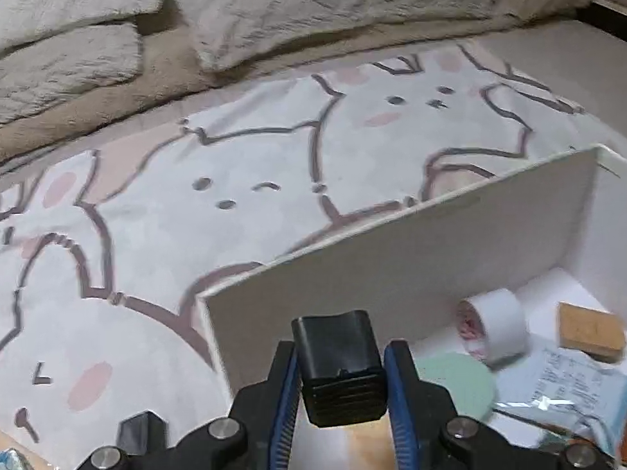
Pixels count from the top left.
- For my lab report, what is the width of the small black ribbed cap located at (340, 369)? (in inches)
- ~0.9 in.
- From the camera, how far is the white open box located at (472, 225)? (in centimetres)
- ~20.1 cm.
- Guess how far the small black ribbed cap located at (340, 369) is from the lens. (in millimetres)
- ~105 mm.
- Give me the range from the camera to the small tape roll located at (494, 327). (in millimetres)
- ~212 mm.
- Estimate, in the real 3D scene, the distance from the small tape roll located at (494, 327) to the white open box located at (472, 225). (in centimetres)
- ~6.2 cm.
